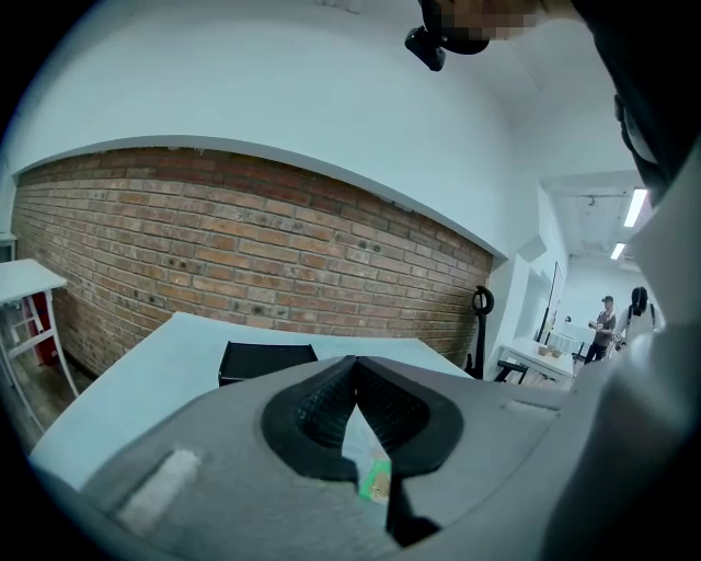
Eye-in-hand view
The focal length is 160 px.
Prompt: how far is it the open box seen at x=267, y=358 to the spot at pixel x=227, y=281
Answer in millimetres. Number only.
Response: 370

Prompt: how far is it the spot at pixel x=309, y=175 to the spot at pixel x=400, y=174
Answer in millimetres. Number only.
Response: 359

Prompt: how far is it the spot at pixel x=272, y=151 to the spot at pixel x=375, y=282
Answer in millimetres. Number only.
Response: 659

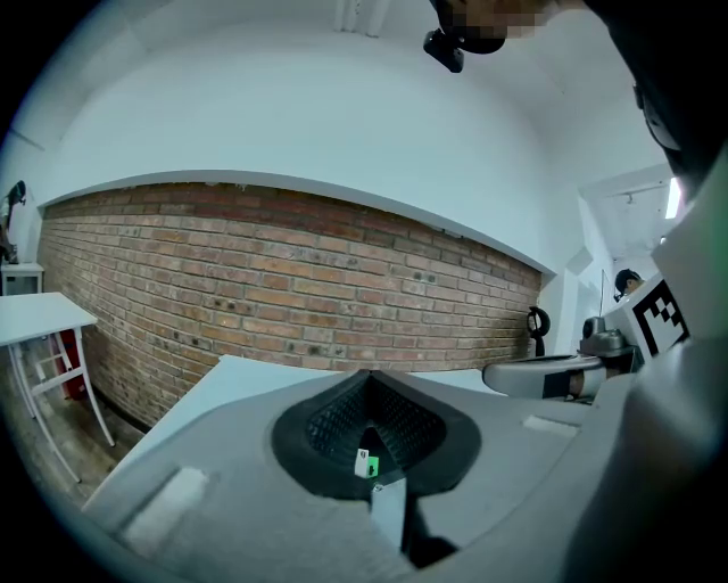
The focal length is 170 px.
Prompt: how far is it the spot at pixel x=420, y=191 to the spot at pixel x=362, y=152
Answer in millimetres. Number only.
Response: 246

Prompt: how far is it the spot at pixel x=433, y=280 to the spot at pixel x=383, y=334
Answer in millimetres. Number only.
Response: 320

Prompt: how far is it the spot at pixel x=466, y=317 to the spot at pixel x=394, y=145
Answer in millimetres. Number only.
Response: 826

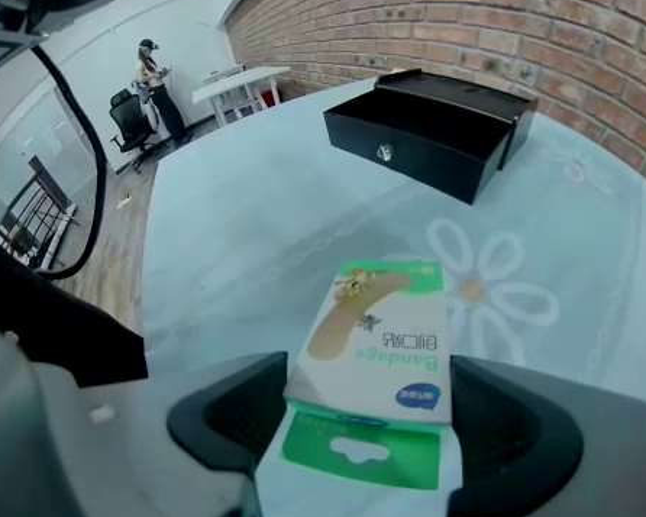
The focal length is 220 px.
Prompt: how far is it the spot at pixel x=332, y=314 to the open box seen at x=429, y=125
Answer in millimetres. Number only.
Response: 325

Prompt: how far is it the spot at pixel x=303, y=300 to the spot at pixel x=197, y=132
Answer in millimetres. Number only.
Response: 4004

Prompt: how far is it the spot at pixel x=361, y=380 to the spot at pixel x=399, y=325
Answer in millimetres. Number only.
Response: 31

